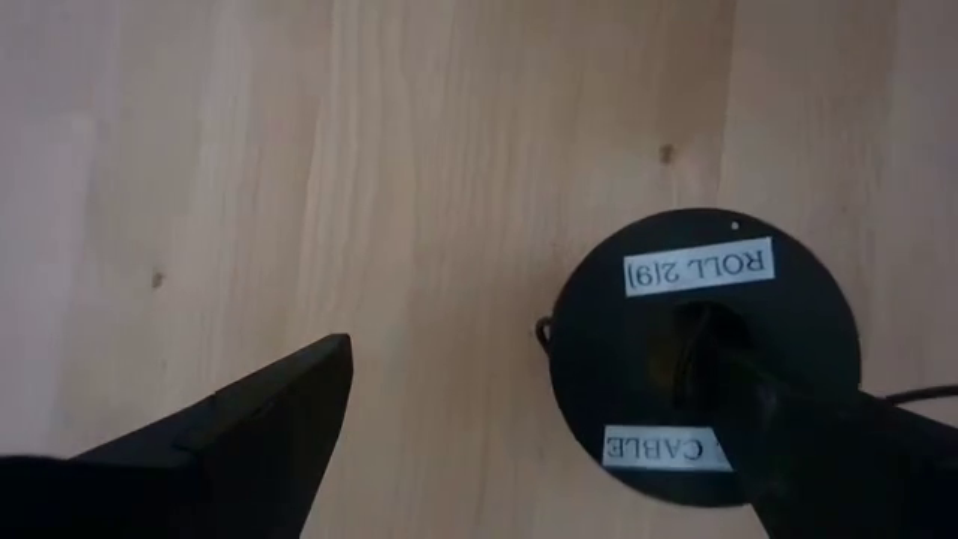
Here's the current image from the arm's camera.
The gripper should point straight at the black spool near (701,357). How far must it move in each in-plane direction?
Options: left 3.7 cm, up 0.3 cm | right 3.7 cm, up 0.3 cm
right 3.7 cm, up 0.3 cm
